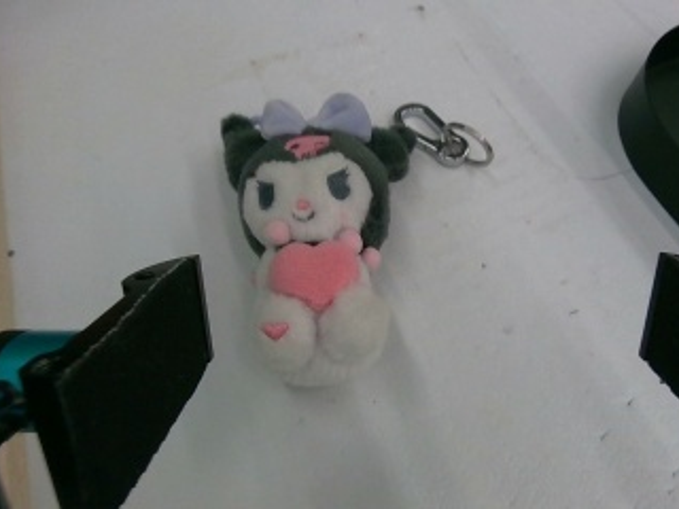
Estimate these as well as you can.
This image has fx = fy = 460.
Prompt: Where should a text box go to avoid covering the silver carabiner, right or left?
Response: left

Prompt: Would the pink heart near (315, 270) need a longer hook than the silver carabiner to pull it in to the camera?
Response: no

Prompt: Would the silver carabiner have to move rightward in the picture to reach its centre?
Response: no

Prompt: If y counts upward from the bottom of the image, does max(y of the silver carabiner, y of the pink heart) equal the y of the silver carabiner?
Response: yes

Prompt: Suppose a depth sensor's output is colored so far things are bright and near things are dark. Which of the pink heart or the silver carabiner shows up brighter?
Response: the silver carabiner

